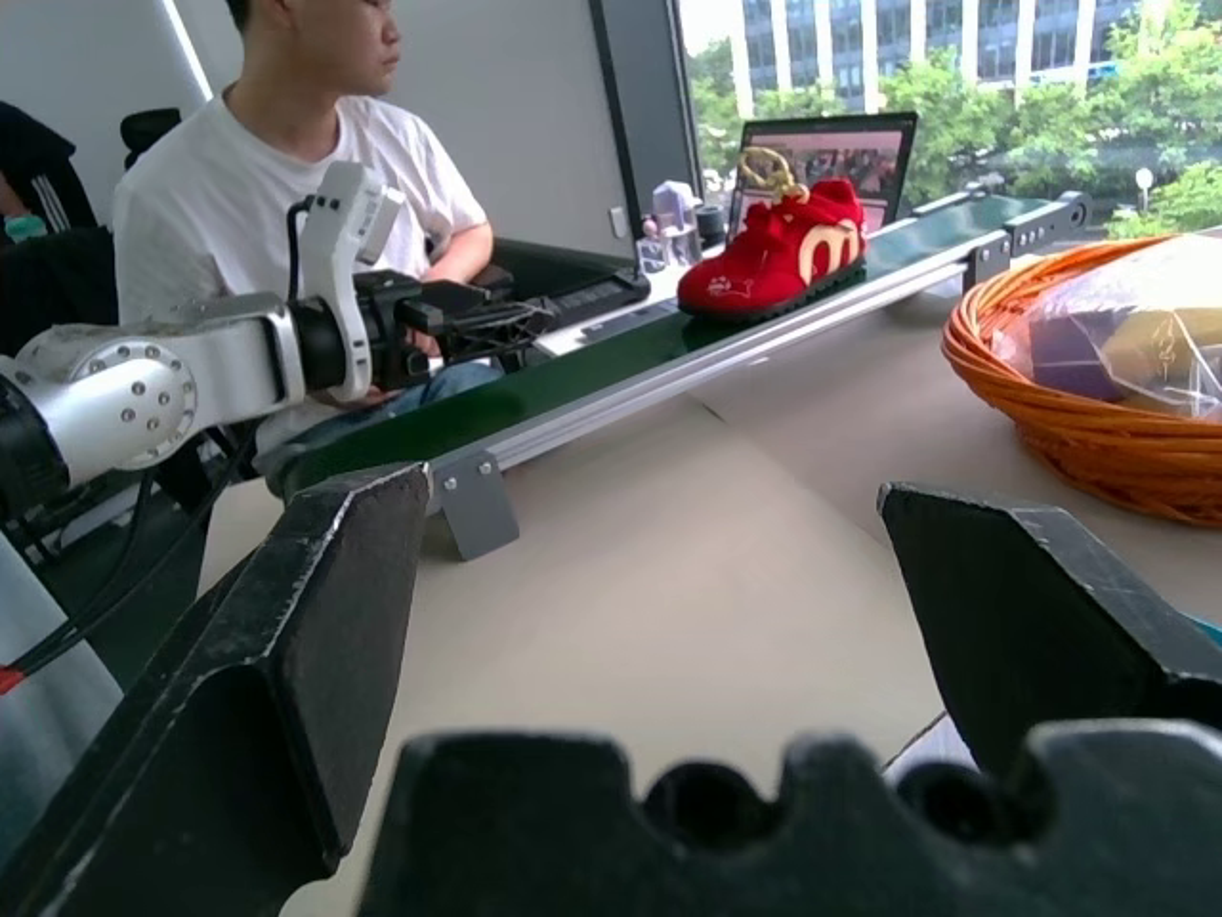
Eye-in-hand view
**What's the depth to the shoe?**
54.8 cm or so.

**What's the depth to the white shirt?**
86.8 cm or so.

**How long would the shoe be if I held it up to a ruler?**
Around 16.4 cm long.

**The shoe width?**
Best guess: 8.1 cm.

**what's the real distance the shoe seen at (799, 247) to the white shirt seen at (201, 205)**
Around 70.6 cm.

